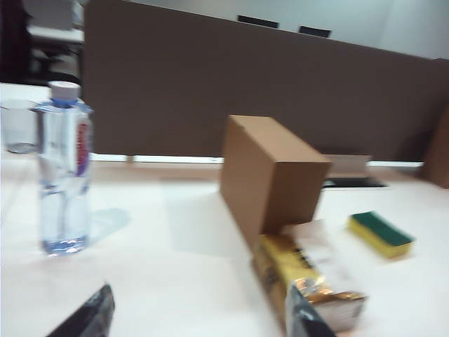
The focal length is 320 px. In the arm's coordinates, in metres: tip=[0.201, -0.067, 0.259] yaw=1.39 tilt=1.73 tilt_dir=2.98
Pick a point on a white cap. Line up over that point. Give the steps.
White cap: pixel (63, 90)
Where the gripper would land: below the picture
Error right in the picture ≈ -0.190 m
Error up in the picture ≈ 0.304 m
Picture right, in the arm's axes = (cos(yaw), sin(yaw)) = (cos(1.39), sin(1.39)) = (0.180, 0.984)
Picture up, in the arm's axes = (-sin(yaw), cos(yaw)) = (-0.984, 0.180)
Move = error right · picture right + error up · picture up = -0.190 · (0.180, 0.984) + 0.304 · (-0.984, 0.180) = (-0.333, -0.132) m
Goal = tip + move = (0.201, -0.067) + (-0.333, -0.132) = (-0.132, -0.199) m
Length of the move = √((-0.333)² + (-0.132)²) = 0.358 m
Already lined up (within 0.02 m)? 0.358 ≥ 0.02, so no
